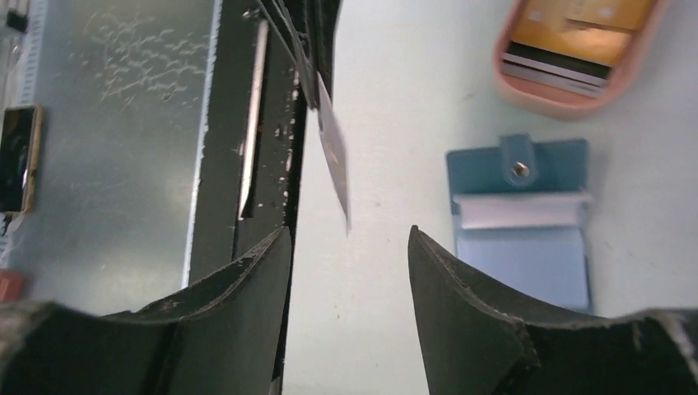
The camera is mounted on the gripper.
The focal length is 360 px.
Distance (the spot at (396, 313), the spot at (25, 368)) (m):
0.327
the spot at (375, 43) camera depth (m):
0.373
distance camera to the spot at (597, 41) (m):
0.293
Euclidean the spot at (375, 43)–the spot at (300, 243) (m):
0.226
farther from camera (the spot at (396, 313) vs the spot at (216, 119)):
spot at (216, 119)
